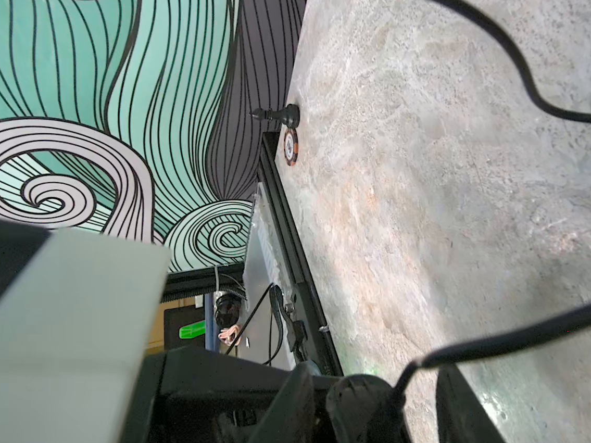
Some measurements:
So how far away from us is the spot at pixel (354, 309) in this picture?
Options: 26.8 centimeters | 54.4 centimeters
26.8 centimeters
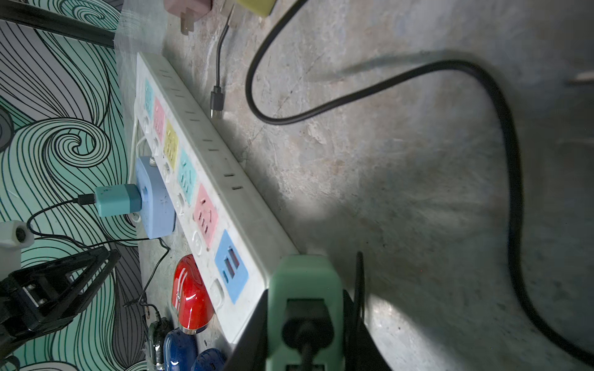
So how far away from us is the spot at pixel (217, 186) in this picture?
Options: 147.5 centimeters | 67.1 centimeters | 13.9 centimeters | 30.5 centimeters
13.9 centimeters
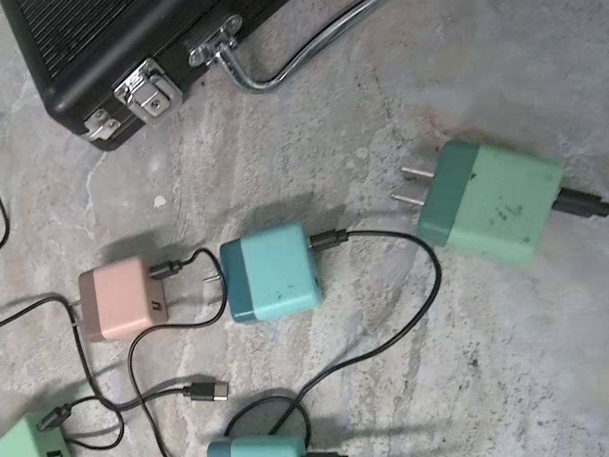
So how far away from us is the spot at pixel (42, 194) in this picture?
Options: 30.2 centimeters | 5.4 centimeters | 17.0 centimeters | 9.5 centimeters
30.2 centimeters
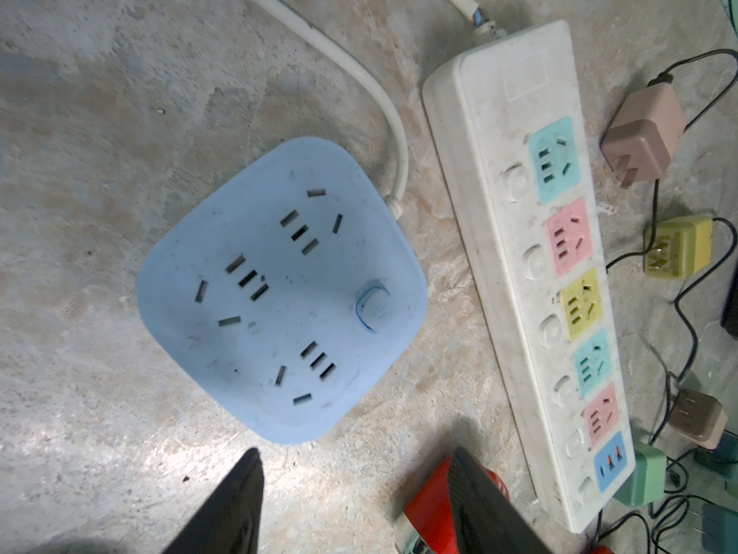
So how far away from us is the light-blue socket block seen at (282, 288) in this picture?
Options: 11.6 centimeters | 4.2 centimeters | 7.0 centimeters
11.6 centimeters
